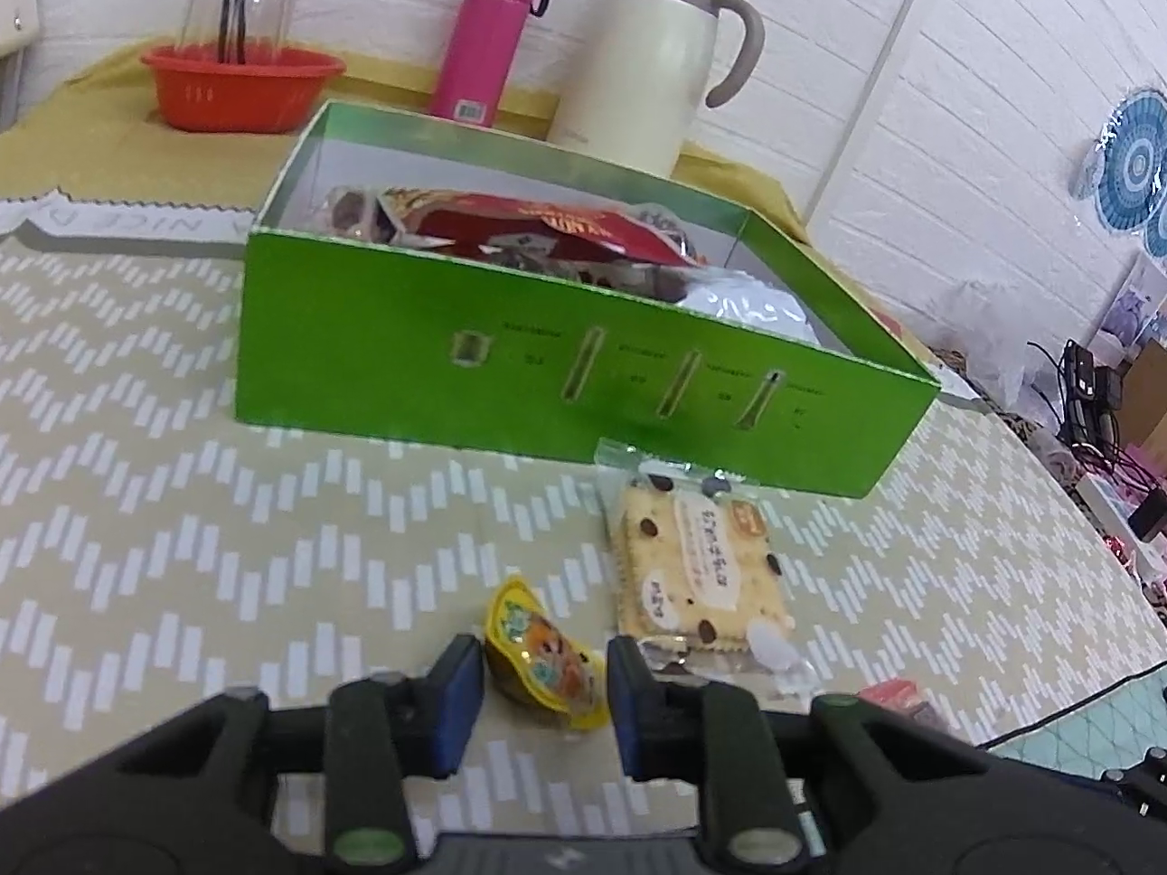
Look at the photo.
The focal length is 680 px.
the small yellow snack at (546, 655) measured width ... 2 centimetres.
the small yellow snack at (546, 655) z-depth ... 16 centimetres.
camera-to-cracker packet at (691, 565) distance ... 21 centimetres.
